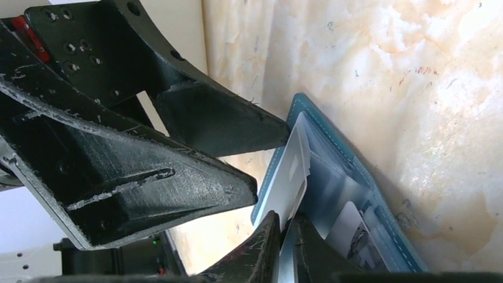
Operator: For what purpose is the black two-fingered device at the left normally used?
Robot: Grasping and holding objects
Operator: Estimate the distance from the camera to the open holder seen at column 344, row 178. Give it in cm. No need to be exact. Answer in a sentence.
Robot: I'd say 14 centimetres.
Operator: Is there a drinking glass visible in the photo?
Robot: No, there is not.
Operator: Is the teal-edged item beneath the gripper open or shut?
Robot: The teal-edged item is open.
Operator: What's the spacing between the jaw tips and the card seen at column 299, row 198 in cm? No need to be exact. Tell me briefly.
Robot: Approximately 1 centimetre.
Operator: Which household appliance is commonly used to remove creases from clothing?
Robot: A clothes iron
